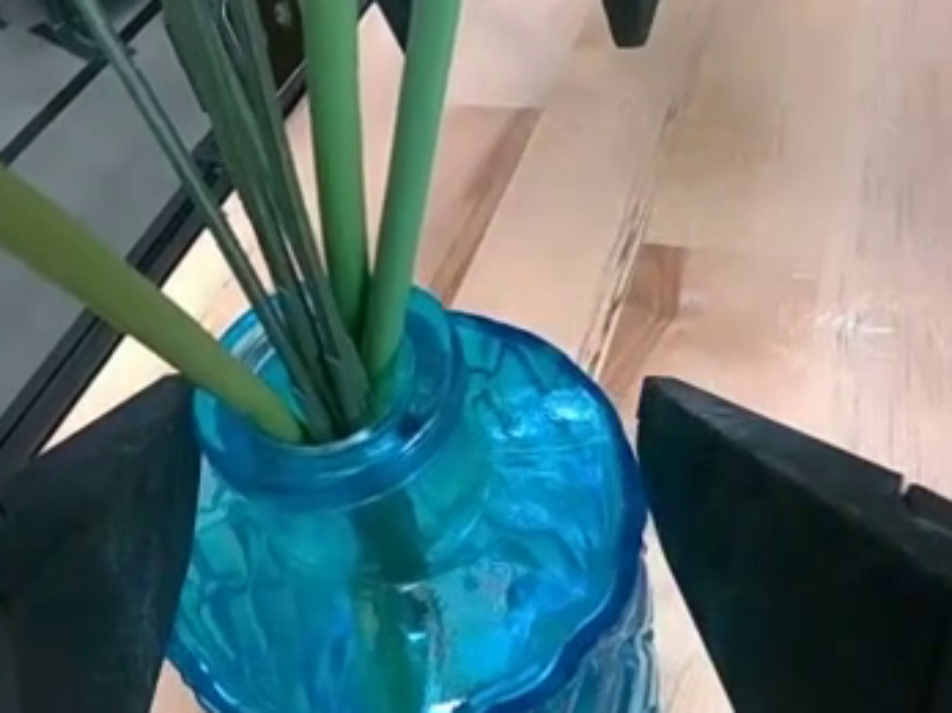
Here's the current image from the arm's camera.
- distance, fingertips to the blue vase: 0.023 m
